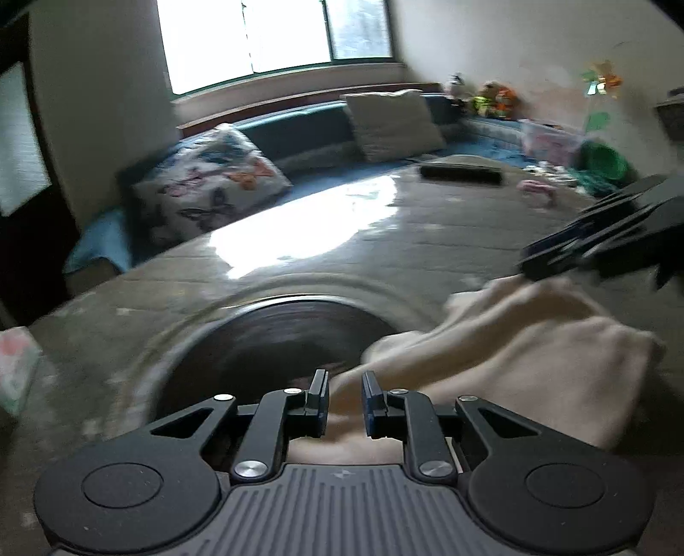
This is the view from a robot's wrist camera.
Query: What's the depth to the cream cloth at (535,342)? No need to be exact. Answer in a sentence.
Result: The distance between the lens and the cream cloth at (535,342) is 197 millimetres.
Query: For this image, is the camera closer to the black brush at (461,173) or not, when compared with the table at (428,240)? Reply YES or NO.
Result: NO
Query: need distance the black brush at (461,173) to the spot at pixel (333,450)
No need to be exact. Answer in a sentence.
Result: As the crow flies, the black brush at (461,173) to the spot at pixel (333,450) is 538 millimetres.
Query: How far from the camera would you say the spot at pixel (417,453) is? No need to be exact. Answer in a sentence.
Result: The spot at pixel (417,453) has a depth from the camera of 67 millimetres.
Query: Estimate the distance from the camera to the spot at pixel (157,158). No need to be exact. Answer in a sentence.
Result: The spot at pixel (157,158) has a depth from the camera of 1364 millimetres.
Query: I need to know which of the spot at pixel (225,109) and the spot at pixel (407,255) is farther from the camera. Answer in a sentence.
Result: Between the spot at pixel (225,109) and the spot at pixel (407,255), the more distant from the lens is the spot at pixel (225,109).
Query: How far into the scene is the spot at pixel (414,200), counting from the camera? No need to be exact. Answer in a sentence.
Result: The range from the camera to the spot at pixel (414,200) is 464 millimetres.
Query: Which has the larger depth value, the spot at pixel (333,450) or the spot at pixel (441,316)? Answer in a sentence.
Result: Of the spot at pixel (333,450) and the spot at pixel (441,316), the more remote from the camera is the spot at pixel (441,316).
